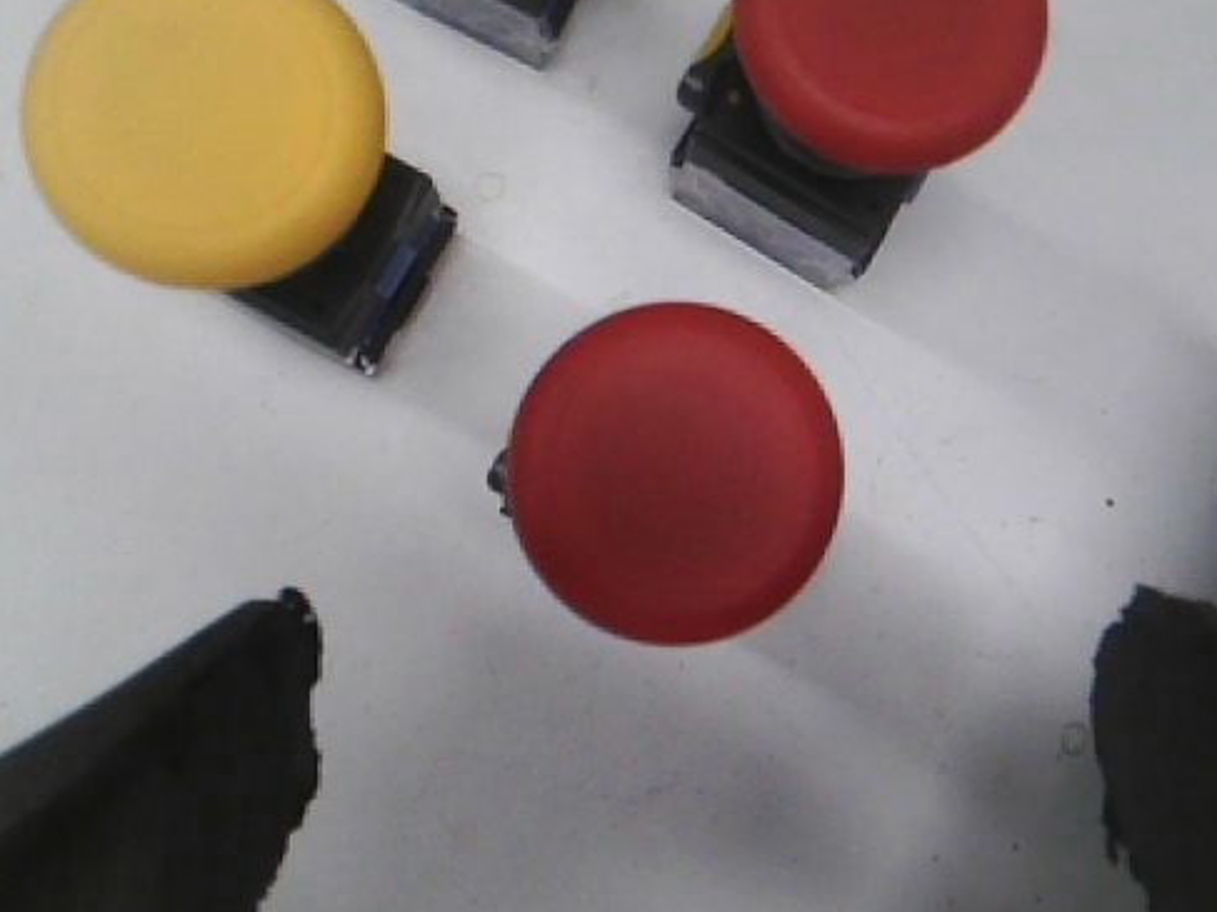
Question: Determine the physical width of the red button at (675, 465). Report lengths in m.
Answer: 0.037 meters

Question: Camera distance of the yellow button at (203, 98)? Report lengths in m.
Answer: 0.134 meters

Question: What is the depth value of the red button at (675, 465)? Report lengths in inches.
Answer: 5.4 inches

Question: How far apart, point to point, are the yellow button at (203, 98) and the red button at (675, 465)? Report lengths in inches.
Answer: 2.6 inches

